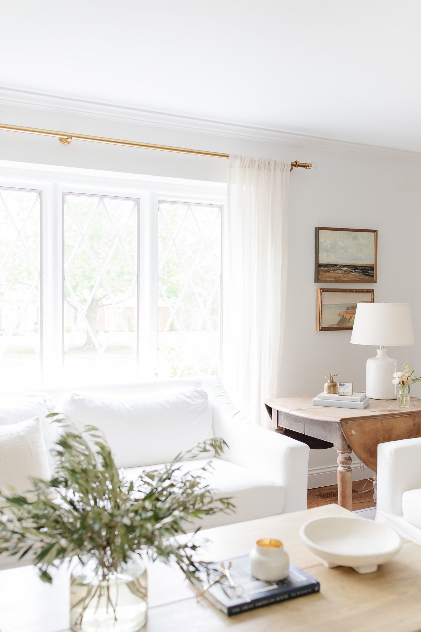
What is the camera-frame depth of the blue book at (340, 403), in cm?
311.1
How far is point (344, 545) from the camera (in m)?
1.64
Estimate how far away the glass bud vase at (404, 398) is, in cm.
314.6
